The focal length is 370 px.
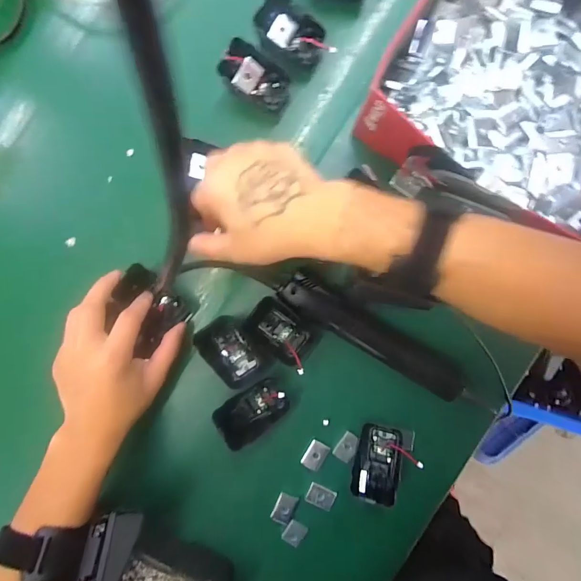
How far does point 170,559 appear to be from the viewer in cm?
35.9

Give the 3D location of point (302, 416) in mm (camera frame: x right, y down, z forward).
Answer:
(12, 128, 381)

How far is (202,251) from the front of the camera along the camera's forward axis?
306 millimetres

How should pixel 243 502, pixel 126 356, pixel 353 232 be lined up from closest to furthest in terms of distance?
pixel 353 232 < pixel 126 356 < pixel 243 502

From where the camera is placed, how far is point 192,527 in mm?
376

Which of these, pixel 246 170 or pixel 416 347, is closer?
pixel 246 170

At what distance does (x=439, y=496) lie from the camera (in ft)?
1.265

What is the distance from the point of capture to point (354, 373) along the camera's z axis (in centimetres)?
38.4

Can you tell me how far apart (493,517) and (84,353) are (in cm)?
116.2

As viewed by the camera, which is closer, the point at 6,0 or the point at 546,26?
the point at 546,26

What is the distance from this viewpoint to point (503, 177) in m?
0.330

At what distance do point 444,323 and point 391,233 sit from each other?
0.495 feet

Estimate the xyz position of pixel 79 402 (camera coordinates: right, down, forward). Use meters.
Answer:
(-0.178, 0.094, 0.314)

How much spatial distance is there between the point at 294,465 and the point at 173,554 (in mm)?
141

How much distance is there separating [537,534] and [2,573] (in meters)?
1.125

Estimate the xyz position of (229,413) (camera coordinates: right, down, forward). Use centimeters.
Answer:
(-5.9, 11.9, 36.0)

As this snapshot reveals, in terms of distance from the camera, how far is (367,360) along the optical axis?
38.2cm

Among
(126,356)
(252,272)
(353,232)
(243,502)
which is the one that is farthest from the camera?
(243,502)

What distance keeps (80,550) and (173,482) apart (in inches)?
3.99

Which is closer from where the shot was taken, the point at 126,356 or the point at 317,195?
the point at 317,195

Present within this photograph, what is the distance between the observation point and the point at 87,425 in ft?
1.021

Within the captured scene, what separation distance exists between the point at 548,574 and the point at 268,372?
103.2cm

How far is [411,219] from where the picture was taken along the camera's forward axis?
9.45 inches
